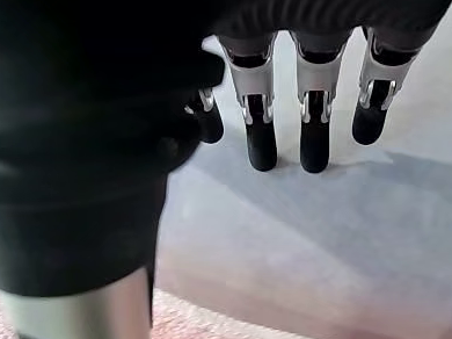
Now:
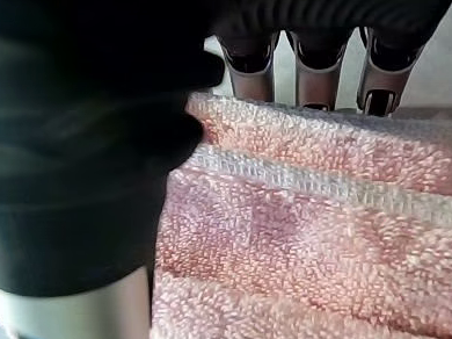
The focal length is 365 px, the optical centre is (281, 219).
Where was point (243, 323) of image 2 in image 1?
out of view
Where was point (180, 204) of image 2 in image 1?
hidden
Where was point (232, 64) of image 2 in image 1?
on the gripper
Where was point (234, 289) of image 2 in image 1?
out of view
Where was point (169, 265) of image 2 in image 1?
out of view
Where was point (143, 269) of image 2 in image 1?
on the gripper
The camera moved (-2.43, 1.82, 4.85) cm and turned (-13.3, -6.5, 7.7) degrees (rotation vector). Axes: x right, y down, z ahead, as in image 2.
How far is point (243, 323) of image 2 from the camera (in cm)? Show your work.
In image 1: out of view, so can't triangulate
Depth by eye ≈ 11.8 cm
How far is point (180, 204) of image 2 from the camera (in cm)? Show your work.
In image 1: hidden, so can't triangulate
Depth by eye ≈ 12.1 cm
